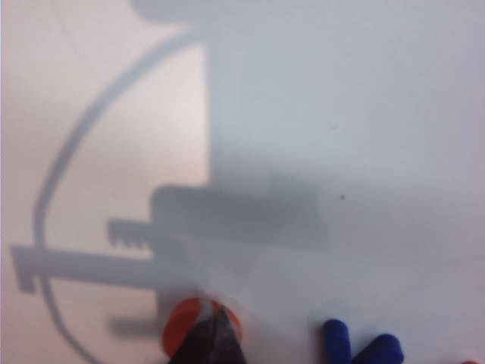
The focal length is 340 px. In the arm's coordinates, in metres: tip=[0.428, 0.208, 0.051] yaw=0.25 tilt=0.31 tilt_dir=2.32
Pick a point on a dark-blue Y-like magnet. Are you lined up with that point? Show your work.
Dark-blue Y-like magnet: at (385, 351)
Going straight down, the gripper lands at: (223, 294)
Offset right in the picture ~ 0.049 m
Offset up in the picture ~ -0.010 m
Picture right, in the arm's axes = (cos(yaw), sin(yaw)) = (cos(0.25), sin(0.25)) = (0.969, 0.247)
Picture up, in the arm's axes = (-sin(yaw), cos(yaw)) = (-0.247, 0.969)
Move = offset right * picture right + offset up * picture up = 0.049 * (0.969, 0.247) + (-0.010) * (-0.247, 0.969) = (0.050, 0.002) m
New position = tip + move = (0.428, 0.208) + (0.050, 0.002) = (0.478, 0.210) m
Distance to move = sqrt(0.050**2 + 0.002**2) = 0.050 m
Lined up (within 0.02 m)? 0.050 >= 0.02, so no
